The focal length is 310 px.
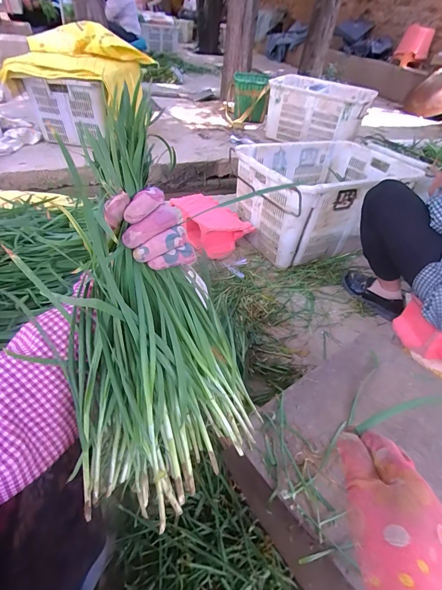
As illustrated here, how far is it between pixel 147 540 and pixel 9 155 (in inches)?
72.60

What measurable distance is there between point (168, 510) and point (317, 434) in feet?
1.02

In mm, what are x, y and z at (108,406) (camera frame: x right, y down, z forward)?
(-102, 102, 281)

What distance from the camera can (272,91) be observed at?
2.16m

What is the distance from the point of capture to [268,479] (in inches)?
18.85

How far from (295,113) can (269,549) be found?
7.871 feet

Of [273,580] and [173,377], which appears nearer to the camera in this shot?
[173,377]

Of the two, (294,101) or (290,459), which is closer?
(290,459)

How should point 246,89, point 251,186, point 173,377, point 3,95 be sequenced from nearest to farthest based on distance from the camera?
point 173,377
point 251,186
point 3,95
point 246,89

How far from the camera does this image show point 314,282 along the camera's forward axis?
1.20m

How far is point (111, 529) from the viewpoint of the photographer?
544 mm

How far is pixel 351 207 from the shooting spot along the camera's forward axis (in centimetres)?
118.5

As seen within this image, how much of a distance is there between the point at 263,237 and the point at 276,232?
8.0cm

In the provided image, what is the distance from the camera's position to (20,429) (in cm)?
26.7

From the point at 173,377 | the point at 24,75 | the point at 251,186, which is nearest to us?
the point at 173,377

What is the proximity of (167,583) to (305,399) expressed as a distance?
38.8 centimetres

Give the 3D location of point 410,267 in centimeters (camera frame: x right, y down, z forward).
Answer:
(63.4, -9.1, 103.2)

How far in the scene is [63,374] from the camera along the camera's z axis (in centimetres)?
29.0

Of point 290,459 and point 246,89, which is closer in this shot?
point 290,459

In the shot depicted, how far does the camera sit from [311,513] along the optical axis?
17.71 inches

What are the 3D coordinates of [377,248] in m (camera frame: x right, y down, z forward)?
(0.521, -0.154, 1.028)

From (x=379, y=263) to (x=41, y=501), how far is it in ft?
3.58

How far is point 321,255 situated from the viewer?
128.9 cm
